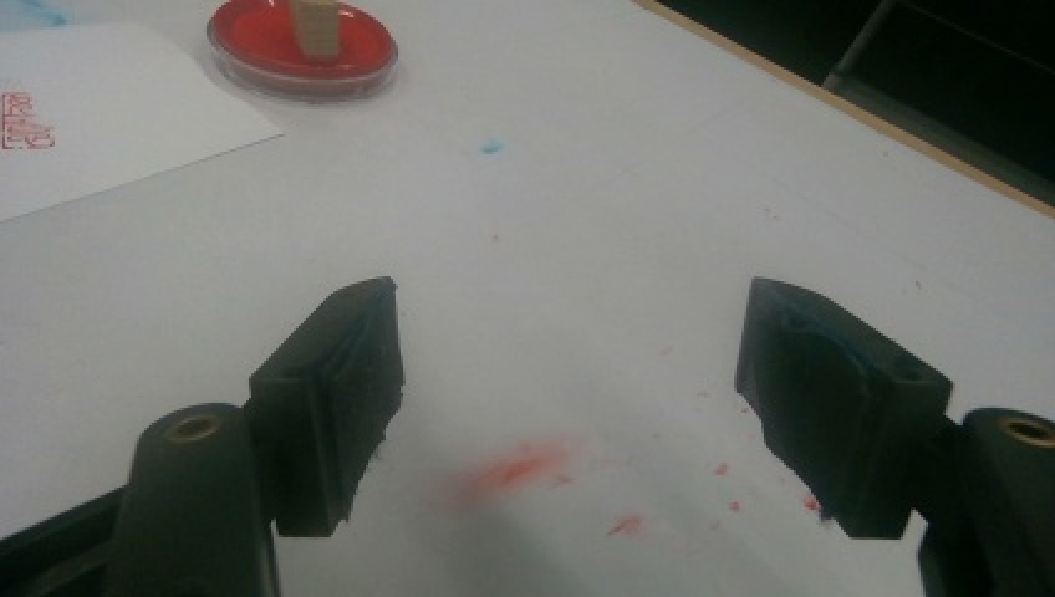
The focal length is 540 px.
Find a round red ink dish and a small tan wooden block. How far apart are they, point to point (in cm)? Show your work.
Round red ink dish: at (262, 60), depth ≈ 21.9 cm
Small tan wooden block: at (319, 43), depth ≈ 21.7 cm
Gap across the image ≈ 2.5 cm
Depth gap = 21.9 - 21.7 = 0.2 cm
Straight-line distance = √(gap across the image² + depth gap²) = √(2.5² + 0.2²) = 2.5 cm
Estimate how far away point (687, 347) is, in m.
0.193
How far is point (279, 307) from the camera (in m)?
0.161
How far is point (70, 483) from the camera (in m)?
0.117
